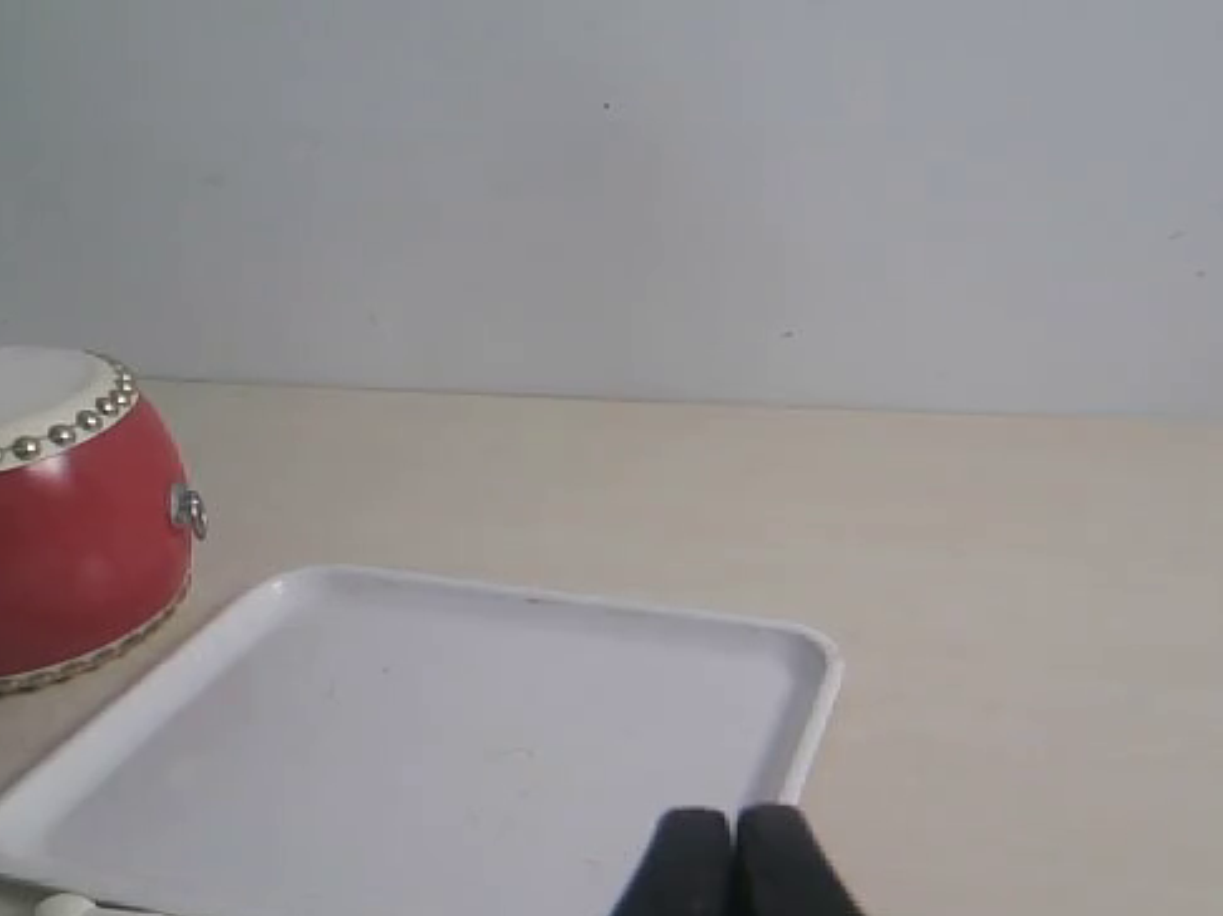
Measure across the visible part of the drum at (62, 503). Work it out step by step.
Physical size ≈ 13.1 cm
Endpoints: (62, 351), (62, 678)
Size in the image = 678 - 351 = 327 px
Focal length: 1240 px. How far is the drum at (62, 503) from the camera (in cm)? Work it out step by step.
Depth = focal length × physical size / size in the image = 1240 × 13.1 / 327 = 49.7 cm
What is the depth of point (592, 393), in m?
0.710
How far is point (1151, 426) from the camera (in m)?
0.646
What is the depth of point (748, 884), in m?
0.098
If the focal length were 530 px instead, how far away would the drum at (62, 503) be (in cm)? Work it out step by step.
Depth = focal length × physical size / size in the image = 530 × 13.1 / 327 = 21.2 cm
